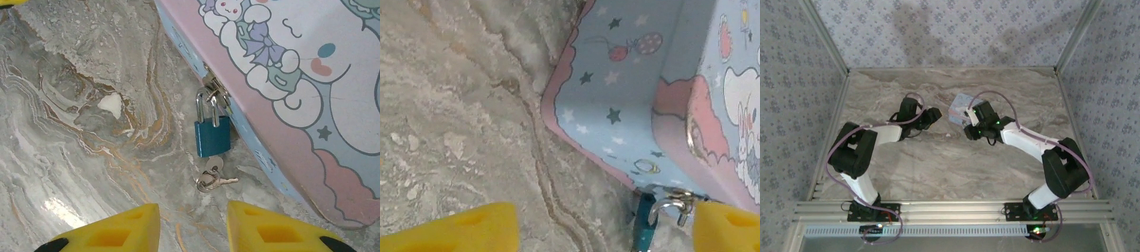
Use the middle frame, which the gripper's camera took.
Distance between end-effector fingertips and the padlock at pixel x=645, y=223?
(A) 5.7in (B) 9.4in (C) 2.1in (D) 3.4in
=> A
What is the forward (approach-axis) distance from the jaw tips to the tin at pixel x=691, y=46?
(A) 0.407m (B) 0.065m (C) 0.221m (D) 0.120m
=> B
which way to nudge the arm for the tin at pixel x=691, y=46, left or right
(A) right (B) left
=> A
